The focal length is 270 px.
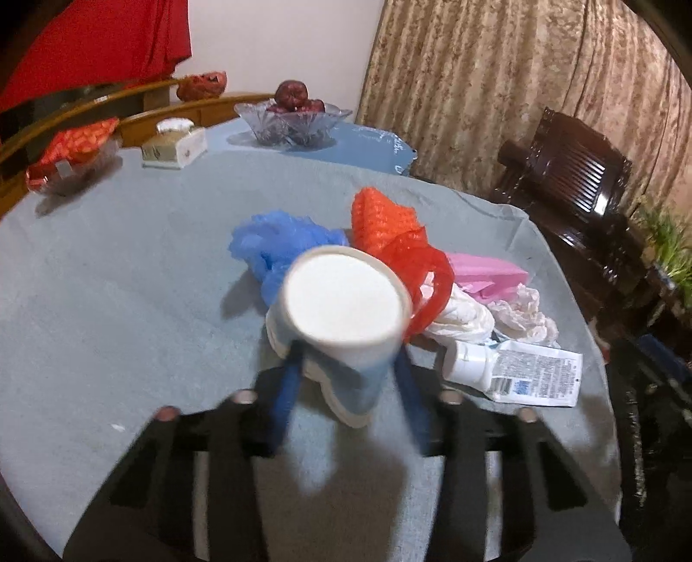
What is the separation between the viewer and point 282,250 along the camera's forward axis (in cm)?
14.9

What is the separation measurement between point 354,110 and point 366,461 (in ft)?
8.481

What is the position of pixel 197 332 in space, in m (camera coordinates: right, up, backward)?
(-0.102, -0.034, -0.158)

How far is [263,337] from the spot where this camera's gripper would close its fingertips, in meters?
0.066

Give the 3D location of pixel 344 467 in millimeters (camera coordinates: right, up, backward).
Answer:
(-2, -96, -114)

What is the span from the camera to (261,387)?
3.14 inches

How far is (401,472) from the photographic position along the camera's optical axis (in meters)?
0.114

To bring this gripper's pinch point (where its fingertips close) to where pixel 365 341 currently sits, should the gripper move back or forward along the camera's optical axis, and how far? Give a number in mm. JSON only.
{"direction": "back", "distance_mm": 41}

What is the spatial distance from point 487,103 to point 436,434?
2.165 metres

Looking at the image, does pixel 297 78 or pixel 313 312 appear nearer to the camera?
pixel 313 312

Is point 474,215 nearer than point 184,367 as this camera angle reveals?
No

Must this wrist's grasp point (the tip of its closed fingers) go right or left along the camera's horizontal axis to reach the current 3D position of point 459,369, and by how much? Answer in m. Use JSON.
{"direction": "right", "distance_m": 0.069}

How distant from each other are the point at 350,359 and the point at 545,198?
1.757 meters

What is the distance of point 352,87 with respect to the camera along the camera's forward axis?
6.124 ft

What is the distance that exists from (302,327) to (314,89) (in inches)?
84.86

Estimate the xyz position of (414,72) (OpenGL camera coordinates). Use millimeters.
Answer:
(541, 1709, -1599)

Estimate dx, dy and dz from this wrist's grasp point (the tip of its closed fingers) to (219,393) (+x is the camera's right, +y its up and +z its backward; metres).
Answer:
(-0.074, -0.029, -0.001)

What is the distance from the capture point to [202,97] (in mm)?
856

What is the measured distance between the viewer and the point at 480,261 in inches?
8.15

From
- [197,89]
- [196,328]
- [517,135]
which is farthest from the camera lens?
[517,135]

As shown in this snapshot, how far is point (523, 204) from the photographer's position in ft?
3.372

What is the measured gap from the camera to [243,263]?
21.4 cm

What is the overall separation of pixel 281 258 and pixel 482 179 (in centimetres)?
207.9

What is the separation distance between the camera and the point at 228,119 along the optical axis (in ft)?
3.252

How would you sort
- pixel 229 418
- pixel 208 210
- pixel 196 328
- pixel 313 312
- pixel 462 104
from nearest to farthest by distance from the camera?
1. pixel 229 418
2. pixel 313 312
3. pixel 196 328
4. pixel 208 210
5. pixel 462 104

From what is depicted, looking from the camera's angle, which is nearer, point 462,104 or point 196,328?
point 196,328

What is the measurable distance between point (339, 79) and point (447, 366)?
232.8cm
